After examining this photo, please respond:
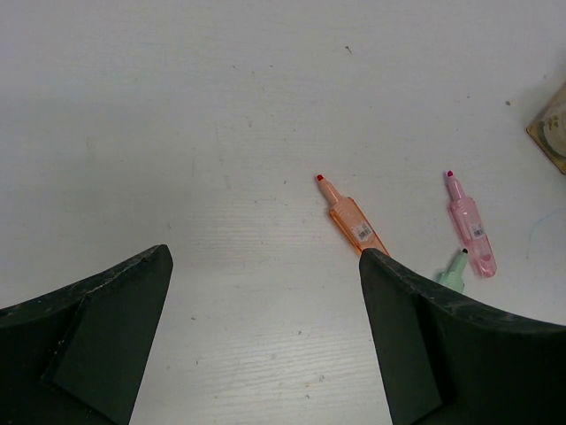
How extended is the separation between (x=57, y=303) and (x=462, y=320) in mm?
93

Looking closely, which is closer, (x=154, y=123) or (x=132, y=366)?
(x=132, y=366)

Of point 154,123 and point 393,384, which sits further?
point 154,123

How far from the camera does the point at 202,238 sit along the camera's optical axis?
304mm

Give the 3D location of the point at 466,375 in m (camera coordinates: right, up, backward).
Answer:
(0.036, -0.030, -0.065)

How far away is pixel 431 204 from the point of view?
0.361 metres

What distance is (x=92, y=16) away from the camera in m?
0.310

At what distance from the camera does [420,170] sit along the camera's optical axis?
0.365 metres

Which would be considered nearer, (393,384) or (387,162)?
(393,384)

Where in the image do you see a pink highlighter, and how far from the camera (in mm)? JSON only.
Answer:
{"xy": [469, 227], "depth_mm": 354}

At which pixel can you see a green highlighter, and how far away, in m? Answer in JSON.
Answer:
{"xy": [453, 271], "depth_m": 0.347}

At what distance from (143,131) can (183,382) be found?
216 mm

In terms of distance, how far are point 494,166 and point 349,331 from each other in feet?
0.823

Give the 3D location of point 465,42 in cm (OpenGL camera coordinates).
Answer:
(22.3, 20.4, -40.5)

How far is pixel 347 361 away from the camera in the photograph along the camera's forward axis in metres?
0.317

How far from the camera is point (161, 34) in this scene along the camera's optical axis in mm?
323

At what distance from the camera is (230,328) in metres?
0.298

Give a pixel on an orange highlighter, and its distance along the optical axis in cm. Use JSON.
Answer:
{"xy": [354, 220], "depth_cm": 32.5}

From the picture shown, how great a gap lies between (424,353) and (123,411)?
0.297 ft

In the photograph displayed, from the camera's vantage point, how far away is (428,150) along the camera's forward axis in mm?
371
